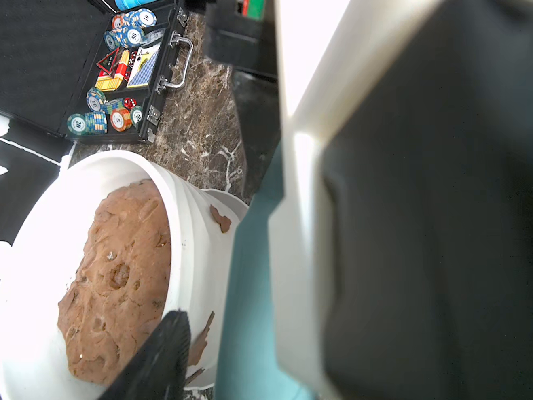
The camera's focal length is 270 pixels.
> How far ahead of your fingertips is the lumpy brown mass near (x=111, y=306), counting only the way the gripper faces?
110mm
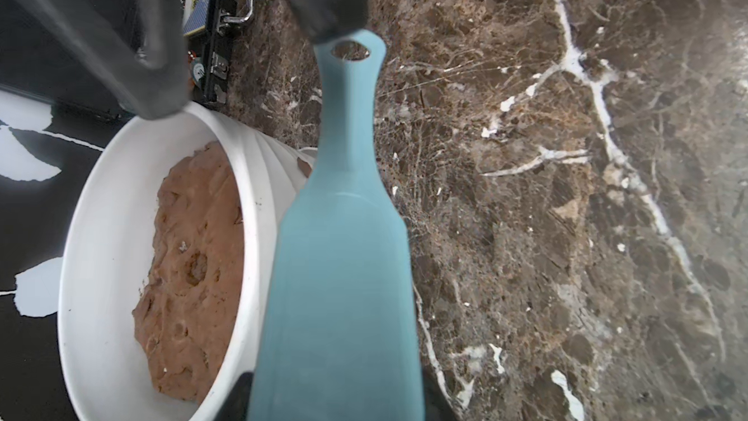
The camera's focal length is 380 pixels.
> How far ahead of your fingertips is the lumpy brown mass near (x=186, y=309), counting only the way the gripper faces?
142mm
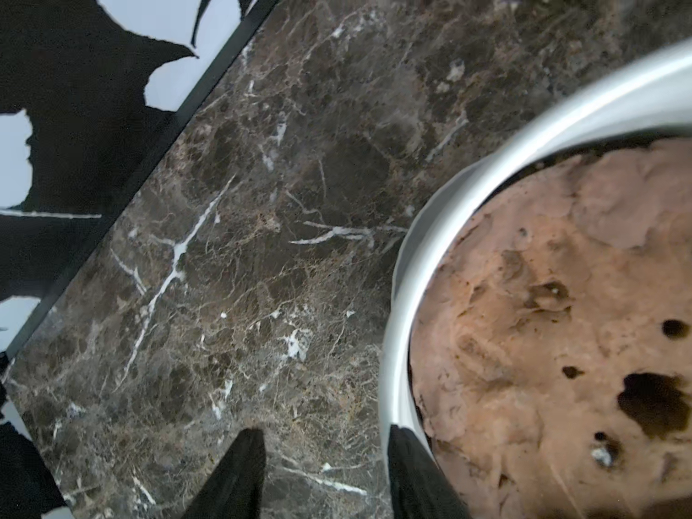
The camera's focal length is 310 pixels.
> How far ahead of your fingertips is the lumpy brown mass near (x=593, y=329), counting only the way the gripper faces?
41mm
